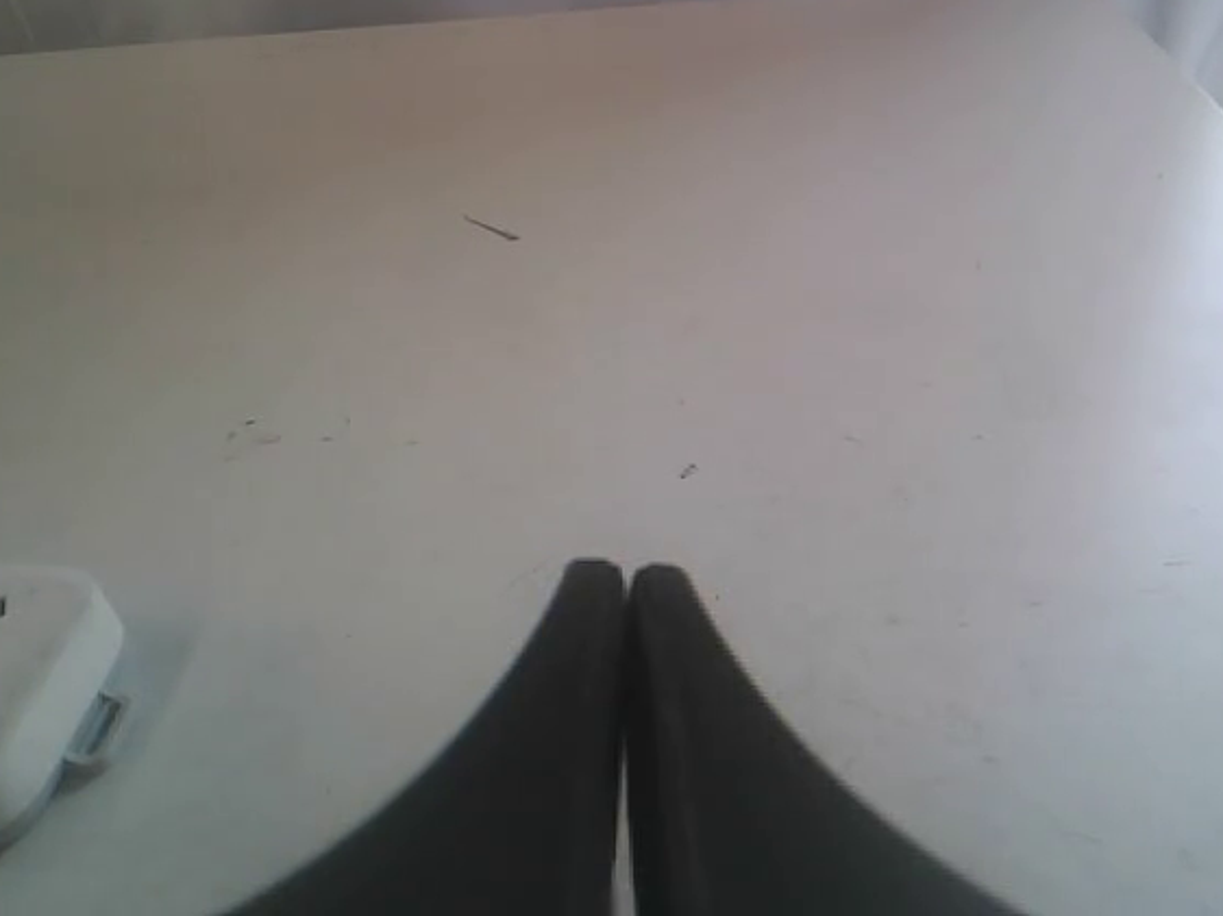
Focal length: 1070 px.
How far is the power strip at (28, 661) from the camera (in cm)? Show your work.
Physical span ≈ 6.1 cm
Endpoints: (28, 566), (28, 823)
Span in the image = 823 - 566 = 257 px
Distance from the camera = focal length * physical span / span in the image = 1070 * 6.1 / 257 = 25.4 cm
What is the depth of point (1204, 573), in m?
0.285
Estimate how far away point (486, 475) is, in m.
0.343
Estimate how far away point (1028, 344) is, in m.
0.365
